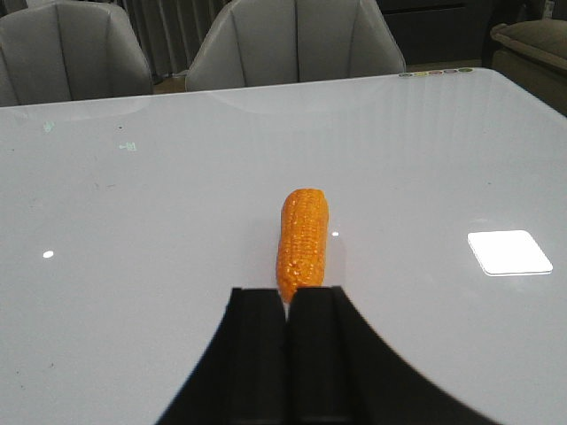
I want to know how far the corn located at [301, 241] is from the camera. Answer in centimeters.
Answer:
Depth: 35.0 cm.
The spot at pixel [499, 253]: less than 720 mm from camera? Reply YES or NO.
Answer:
YES
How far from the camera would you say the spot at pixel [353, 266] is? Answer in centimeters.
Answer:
Somewhere near 37.8 cm.
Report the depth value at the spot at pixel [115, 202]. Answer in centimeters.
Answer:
Close to 51.8 cm.
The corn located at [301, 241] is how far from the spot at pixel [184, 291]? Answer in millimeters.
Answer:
The distance is about 110 mm.
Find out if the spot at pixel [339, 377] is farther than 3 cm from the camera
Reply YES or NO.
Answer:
YES
